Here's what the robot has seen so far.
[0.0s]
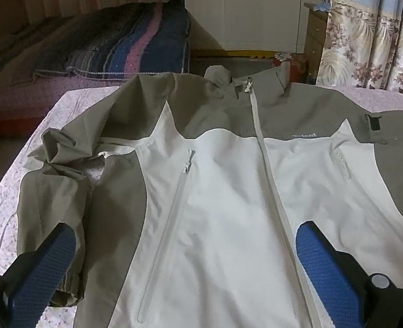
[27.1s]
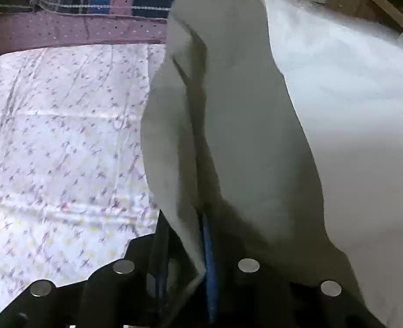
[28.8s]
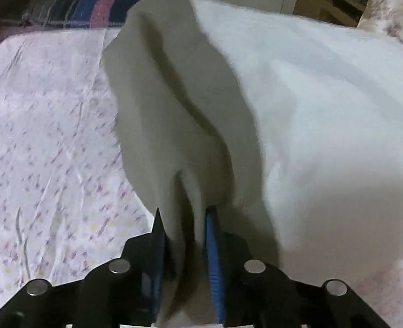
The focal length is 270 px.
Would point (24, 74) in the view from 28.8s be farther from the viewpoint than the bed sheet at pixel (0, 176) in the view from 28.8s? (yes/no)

yes

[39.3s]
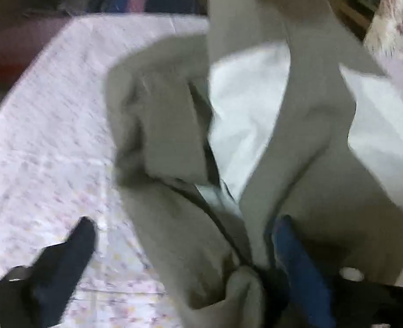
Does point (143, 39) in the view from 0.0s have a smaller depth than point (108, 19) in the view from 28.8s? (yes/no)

no

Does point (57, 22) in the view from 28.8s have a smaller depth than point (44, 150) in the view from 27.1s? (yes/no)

no

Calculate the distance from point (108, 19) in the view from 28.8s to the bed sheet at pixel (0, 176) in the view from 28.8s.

around 1.04 meters

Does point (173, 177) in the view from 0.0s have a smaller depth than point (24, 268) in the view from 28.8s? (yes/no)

no

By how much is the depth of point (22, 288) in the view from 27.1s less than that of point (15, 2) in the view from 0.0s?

2.23 meters

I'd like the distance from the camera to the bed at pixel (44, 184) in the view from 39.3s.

around 0.21 meters

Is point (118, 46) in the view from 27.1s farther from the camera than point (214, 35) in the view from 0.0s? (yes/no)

no

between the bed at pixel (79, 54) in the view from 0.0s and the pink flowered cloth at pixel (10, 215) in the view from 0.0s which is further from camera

the bed

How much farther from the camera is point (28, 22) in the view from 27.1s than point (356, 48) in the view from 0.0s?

0.21 meters

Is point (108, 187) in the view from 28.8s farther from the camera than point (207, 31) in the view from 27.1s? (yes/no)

yes

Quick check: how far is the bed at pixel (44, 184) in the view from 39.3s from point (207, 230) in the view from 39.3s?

around 0.15 meters

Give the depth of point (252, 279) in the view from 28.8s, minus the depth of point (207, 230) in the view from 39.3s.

-0.10 meters

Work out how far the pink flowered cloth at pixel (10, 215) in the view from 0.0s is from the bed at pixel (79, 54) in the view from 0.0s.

around 1.32 meters

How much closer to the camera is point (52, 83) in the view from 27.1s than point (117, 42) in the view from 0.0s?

1.31 meters

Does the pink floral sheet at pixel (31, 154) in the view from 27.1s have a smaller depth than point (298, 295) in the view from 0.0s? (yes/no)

yes

